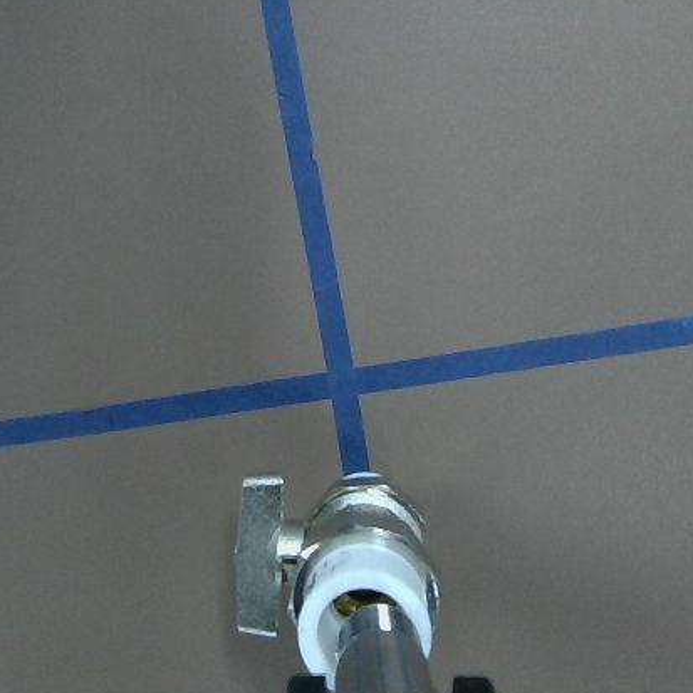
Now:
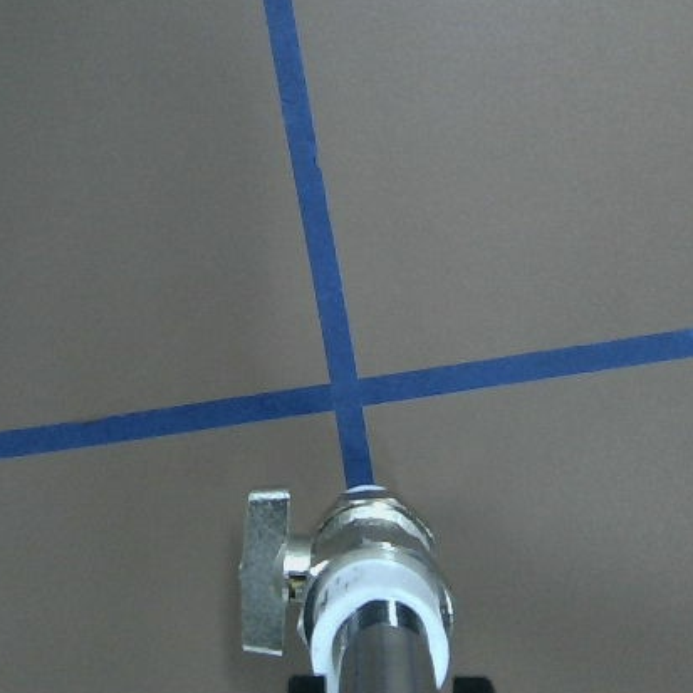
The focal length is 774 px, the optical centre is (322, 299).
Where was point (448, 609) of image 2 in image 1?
[435, 593]
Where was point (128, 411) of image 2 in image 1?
[129, 400]
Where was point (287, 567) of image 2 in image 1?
[280, 551]
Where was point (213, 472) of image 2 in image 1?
[213, 459]
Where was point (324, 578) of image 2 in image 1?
[313, 561]
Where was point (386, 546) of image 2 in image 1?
[376, 531]
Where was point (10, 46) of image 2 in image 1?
[12, 42]
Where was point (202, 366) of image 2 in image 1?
[201, 356]
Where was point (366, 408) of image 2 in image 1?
[362, 396]
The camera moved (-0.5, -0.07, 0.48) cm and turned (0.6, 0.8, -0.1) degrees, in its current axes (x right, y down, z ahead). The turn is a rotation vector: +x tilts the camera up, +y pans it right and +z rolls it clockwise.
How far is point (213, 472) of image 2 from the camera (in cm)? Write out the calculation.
In image 1: (213, 459)
Lens distortion: small
With the camera's turn undone = (213, 459) rotated by (-0.6, -0.8, 0.1) degrees = (201, 468)
Disparity in x = 201 − 213 = -12 px
Pixels from centre = 201 − 322 = -121 px
Depth = (focal length × move right − pixels from centre × move ahead) ÷ disparity = (774 × (-0.5) − (-121) × 0.48) ÷ (-12) = (-387 − (-58.08)) ÷ (-12) = -328.92 ÷ (-12) = 27.4 cm
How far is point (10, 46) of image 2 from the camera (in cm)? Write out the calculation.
In image 1: (12, 42)
Lens distortion: small
With the camera's turn undone = (12, 42) rotated by (-0.6, -0.8, 0.1) degrees = (1, 49)
Disparity in x = 1 − 10 = -9 px, too small to triangulate
Depth ≈ 28.1 cm
